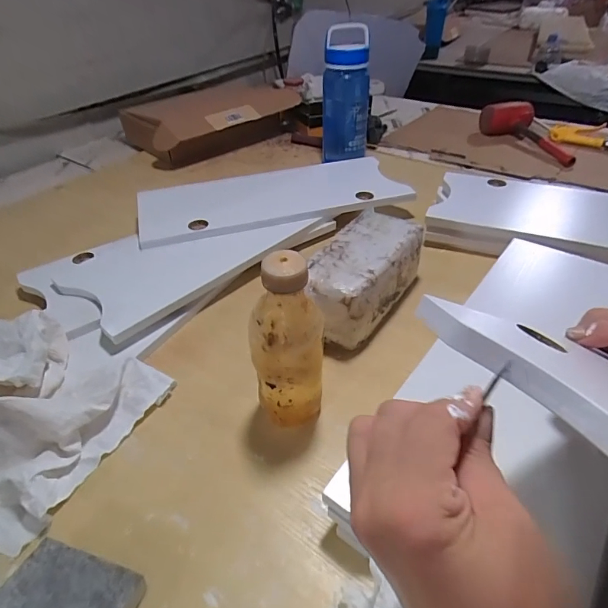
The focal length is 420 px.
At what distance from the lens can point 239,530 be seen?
382mm

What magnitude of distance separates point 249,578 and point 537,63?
7.285 ft

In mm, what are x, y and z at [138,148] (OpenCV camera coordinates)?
(-456, -430, 1152)

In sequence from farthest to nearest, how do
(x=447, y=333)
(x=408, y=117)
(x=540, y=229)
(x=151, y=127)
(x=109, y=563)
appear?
1. (x=408, y=117)
2. (x=151, y=127)
3. (x=540, y=229)
4. (x=109, y=563)
5. (x=447, y=333)

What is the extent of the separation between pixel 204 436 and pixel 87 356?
0.197 meters

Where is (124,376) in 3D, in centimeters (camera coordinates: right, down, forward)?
(-21.6, 8.7, 50.3)

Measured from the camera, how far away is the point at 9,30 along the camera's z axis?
1.150 metres

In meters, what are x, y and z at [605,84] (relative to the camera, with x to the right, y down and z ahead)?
(1.213, -0.883, 1.679)

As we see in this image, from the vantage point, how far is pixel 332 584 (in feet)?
1.132

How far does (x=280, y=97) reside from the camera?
1251 mm

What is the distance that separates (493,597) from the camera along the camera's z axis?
5.79 inches

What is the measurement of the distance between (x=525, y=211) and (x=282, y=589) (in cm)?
75.1

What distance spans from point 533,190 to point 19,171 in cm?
123.2

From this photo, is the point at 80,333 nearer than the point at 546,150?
Yes

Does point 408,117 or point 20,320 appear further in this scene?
point 408,117

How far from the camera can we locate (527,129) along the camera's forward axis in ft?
3.939

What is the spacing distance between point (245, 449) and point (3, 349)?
31.6 centimetres

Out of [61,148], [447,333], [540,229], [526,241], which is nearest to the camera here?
[447,333]

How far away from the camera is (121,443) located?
1.496 feet

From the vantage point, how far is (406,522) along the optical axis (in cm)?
15.8

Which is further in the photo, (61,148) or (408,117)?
(408,117)

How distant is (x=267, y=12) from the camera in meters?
1.549

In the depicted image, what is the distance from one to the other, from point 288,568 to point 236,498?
0.081 metres
